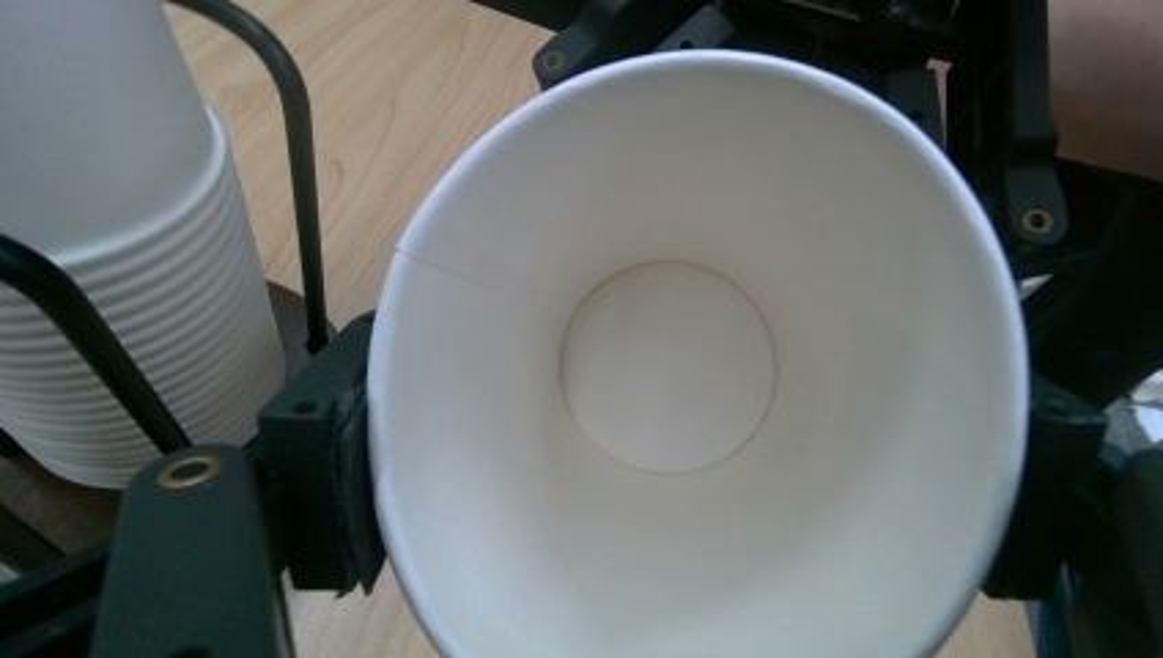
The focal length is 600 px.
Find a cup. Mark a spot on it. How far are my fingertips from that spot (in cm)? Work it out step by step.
Where the fingertips would meet: pixel (635, 363), depth ≈ 11.2 cm
Cup: pixel (673, 371), depth ≈ 10.8 cm
Ahead = object depth - fingertip depth = 10.8 - 11.2 = -0.4 cm
Right of the fingertips ≈ 0.7 cm
Down from the fingertips ≈ 0.1 cm
Distance = √(ahead² + right² + down²) = √((-0.4)² + 0.7² + 0.1²) = 0.8 cm
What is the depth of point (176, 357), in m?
0.148
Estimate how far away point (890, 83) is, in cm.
11.5
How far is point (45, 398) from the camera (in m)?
0.139
